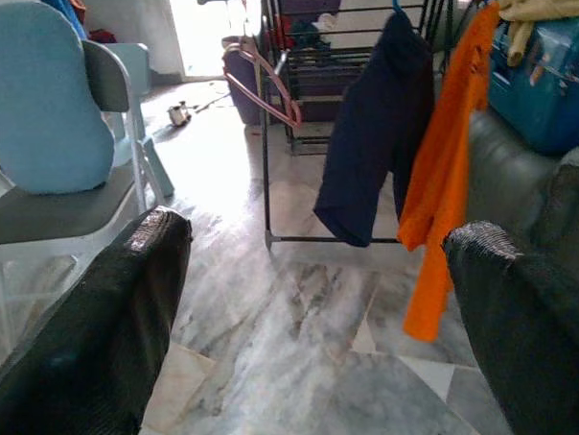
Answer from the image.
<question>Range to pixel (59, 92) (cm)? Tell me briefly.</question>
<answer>The depth at pixel (59, 92) is 89.7 cm.</answer>
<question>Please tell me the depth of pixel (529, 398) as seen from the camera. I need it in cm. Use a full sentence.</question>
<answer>In this image, the depth of pixel (529, 398) is roughly 7.2 cm.</answer>
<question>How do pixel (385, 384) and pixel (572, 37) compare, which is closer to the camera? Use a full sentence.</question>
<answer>Of pixel (385, 384) and pixel (572, 37), nearest the camera position is pixel (572, 37).</answer>
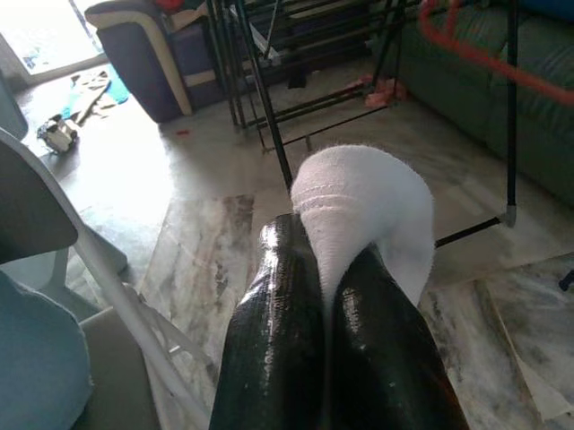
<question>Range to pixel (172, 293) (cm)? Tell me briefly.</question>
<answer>The depth at pixel (172, 293) is 98.5 cm.</answer>
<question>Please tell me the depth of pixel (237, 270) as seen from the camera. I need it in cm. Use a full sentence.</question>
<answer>In this image, the depth of pixel (237, 270) is roughly 100.9 cm.</answer>
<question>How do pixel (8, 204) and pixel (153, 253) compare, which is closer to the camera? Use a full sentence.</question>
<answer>Of pixel (8, 204) and pixel (153, 253), nearest the camera position is pixel (8, 204).</answer>
